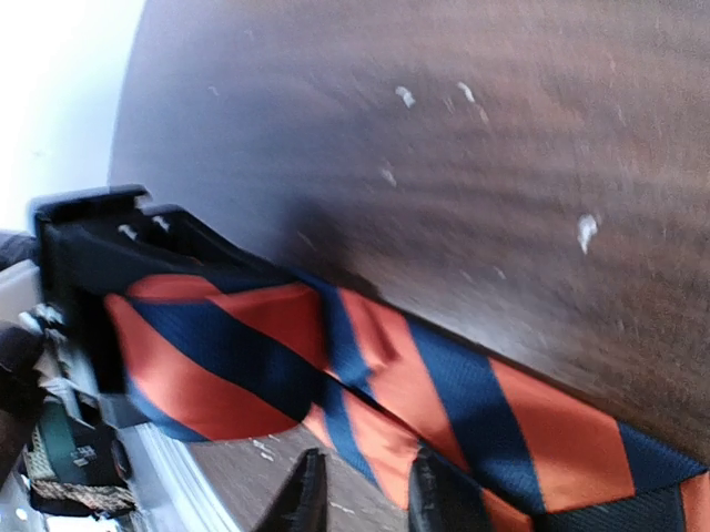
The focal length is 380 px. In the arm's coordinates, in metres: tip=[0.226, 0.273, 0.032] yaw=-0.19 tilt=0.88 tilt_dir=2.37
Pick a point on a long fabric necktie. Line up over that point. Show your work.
Long fabric necktie: pixel (233, 359)
Going straight down, the gripper lands at: (403, 446)
Error right in the picture ≈ -0.034 m
Error up in the picture ≈ 0.028 m
Picture right, in the arm's axes = (cos(yaw), sin(yaw)) = (cos(-0.19), sin(-0.19)) = (0.982, -0.189)
Picture up, in the arm's axes = (-sin(yaw), cos(yaw)) = (0.189, 0.982)
Move = error right × picture right + error up × picture up = -0.034 × (0.982, -0.189) + 0.028 × (0.189, 0.982) = (-0.028, 0.034) m
New position = tip + move = (0.226, 0.273) + (-0.028, 0.034) = (0.198, 0.307) m
Length of the move = √((-0.028)² + 0.034²) = 0.044 m
Lined up already (within 0.02 m)? 0.044 ≥ 0.02, so no
